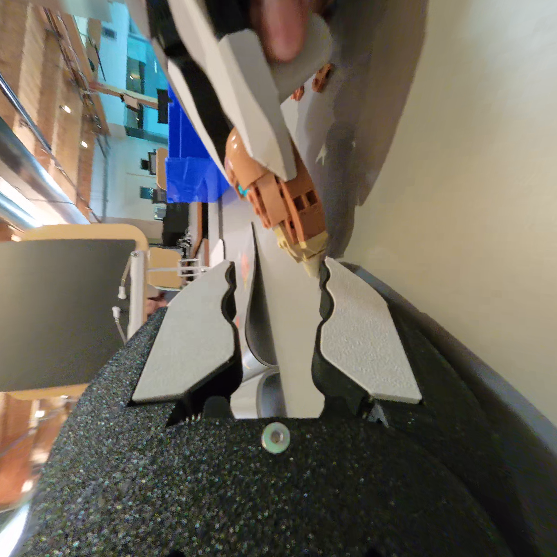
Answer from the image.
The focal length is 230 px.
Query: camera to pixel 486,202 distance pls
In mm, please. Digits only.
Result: 77
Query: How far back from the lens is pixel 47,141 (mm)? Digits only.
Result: 4482
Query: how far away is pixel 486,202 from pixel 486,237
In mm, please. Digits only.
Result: 12
